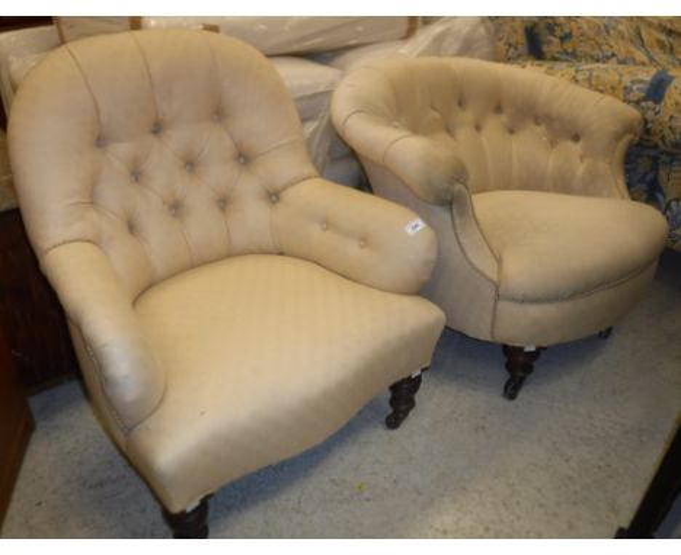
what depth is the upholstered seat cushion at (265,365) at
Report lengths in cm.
Roughly 164 cm
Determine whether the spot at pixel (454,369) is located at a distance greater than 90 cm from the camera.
Yep
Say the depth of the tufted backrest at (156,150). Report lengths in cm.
Roughly 187 cm
